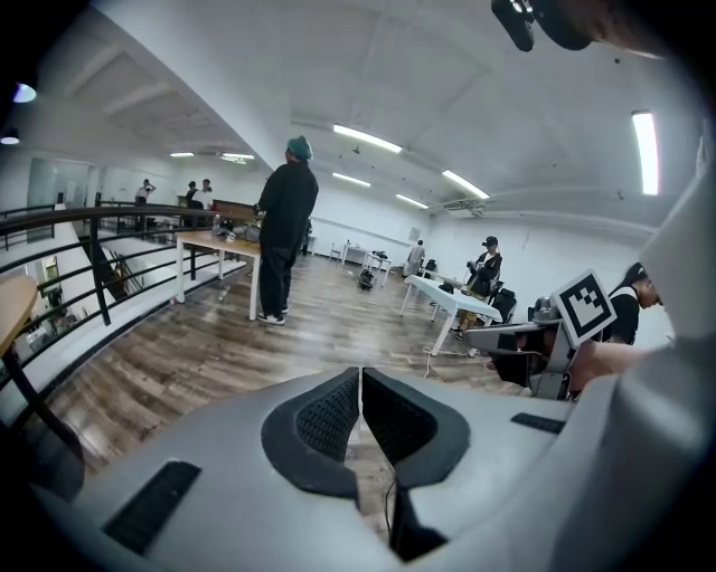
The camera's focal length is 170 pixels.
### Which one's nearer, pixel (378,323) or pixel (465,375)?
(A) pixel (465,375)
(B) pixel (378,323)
A

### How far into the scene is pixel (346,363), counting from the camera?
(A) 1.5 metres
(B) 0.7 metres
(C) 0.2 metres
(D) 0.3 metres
A

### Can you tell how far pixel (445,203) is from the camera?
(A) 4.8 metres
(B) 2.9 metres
A

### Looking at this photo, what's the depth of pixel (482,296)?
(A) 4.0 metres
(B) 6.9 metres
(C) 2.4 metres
C

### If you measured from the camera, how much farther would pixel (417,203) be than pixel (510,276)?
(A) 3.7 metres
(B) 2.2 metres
B

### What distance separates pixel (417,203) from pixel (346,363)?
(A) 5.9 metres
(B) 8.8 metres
A

